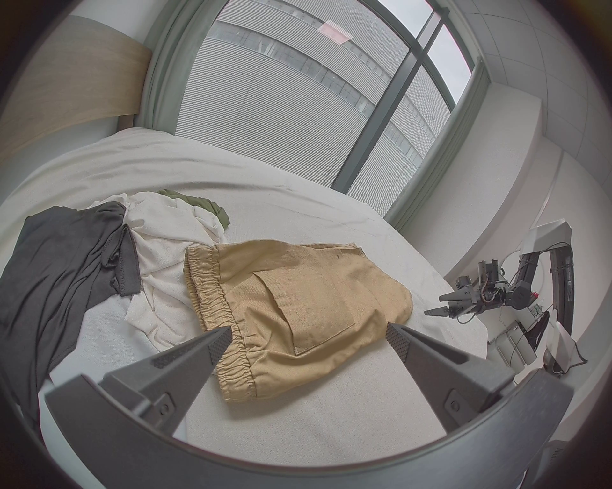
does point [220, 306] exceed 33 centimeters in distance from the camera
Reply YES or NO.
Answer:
NO
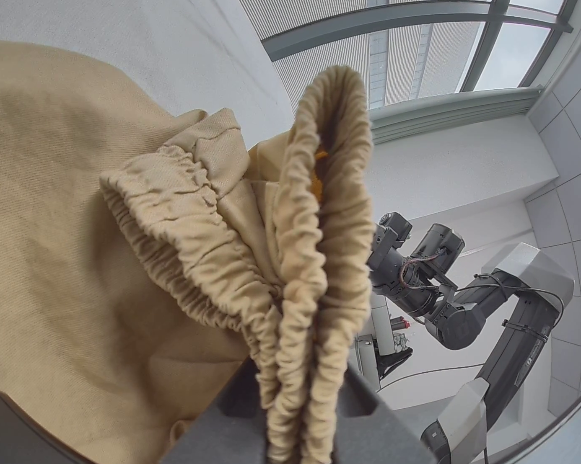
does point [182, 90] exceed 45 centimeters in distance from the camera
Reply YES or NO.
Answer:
NO
